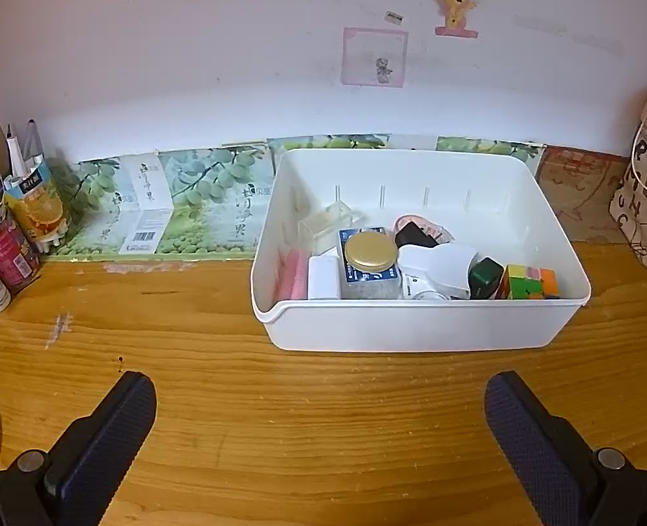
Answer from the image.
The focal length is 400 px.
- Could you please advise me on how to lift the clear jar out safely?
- Please grip it gently but firmly around its lid and lift it straight up, as the jar may be breakable.
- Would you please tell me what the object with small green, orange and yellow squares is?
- It looks like a puzzle cube, similar to a Rubik's cube.
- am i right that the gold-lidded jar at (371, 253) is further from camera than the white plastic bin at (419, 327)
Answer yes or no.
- yes
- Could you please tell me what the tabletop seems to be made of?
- The tabletop seems to be made of wood, judging by its visible grain.
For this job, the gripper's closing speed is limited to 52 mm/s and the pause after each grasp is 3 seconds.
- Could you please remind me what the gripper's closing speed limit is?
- The gripper's closing speed is limited to 52 mm/s.
